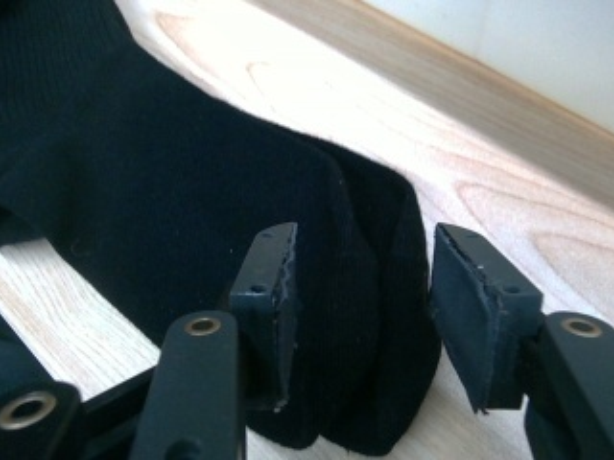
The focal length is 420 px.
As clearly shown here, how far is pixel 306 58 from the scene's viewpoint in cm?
16.8

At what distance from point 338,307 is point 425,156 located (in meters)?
0.070

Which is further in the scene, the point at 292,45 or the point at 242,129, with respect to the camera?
the point at 292,45

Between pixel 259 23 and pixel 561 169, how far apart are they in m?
0.132

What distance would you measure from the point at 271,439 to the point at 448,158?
0.339ft

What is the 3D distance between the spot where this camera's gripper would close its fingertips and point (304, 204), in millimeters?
22

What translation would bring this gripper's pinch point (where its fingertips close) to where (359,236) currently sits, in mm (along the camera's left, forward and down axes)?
(1, -1, -7)

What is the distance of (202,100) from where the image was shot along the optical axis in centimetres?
14.0

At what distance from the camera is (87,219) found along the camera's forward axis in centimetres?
12.9

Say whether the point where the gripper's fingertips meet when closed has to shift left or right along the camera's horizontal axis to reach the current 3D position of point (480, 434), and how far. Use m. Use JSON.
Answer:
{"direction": "right", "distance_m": 0.033}

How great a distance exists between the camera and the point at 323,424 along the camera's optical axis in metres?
0.096

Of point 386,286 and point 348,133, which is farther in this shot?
point 348,133

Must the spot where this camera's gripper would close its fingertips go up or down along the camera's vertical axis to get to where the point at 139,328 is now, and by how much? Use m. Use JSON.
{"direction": "down", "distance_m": 0.023}

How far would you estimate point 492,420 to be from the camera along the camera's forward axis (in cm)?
11.2

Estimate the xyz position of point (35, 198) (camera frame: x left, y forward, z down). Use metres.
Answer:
(0.084, 0.133, -0.010)

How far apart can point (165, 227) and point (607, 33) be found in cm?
13.0

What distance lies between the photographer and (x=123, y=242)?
0.122 m

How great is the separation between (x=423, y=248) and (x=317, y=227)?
0.029 meters

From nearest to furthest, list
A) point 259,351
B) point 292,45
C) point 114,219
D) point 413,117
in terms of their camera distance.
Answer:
point 259,351, point 114,219, point 413,117, point 292,45

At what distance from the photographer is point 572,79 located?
0.408 feet

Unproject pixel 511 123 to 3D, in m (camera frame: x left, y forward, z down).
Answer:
(-0.071, 0.142, -0.037)

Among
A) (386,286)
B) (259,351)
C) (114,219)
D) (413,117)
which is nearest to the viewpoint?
(259,351)

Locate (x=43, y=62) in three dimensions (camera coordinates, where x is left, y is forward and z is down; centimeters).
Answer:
(10.1, 16.4, -6.4)

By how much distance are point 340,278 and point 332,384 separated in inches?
0.99

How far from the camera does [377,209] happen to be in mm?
117

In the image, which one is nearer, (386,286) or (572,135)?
(386,286)

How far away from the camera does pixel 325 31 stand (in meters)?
0.171
